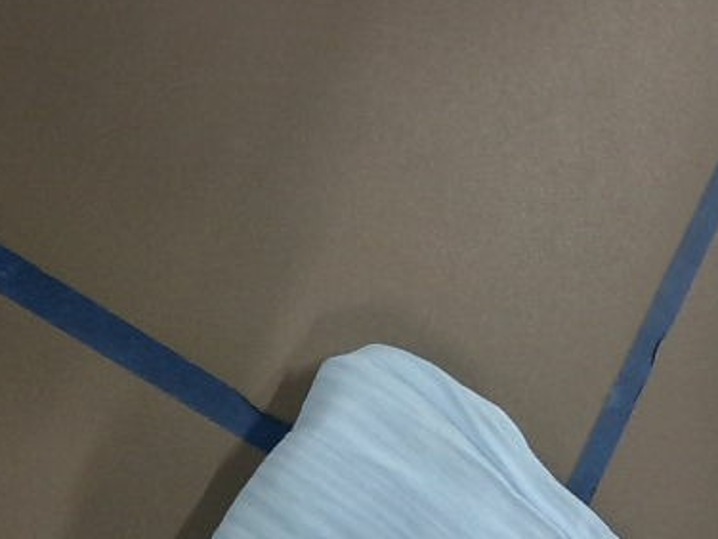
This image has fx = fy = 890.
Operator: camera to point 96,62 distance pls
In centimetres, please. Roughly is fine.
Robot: 22 cm
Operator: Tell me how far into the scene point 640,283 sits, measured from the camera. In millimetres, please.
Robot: 266 mm
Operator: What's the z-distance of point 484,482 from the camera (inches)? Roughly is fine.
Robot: 9 in
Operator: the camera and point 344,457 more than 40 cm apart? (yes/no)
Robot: no
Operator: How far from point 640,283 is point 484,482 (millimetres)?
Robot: 79 mm
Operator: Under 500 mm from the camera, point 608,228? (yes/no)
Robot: yes
